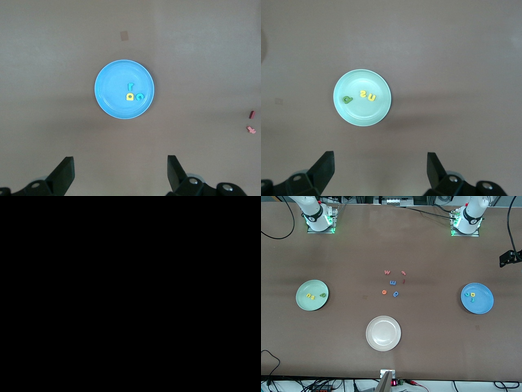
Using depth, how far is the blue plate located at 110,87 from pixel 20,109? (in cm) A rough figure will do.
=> My estimate is 34 centimeters.
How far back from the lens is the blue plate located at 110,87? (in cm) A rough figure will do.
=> 54 centimeters.
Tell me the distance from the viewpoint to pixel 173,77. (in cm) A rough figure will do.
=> About 53 centimeters.
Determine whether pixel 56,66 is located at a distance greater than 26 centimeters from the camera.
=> yes
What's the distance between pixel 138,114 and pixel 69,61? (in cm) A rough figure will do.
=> That's roughly 29 centimeters.
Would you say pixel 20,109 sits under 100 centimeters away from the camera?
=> yes
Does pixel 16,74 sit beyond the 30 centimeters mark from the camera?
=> yes
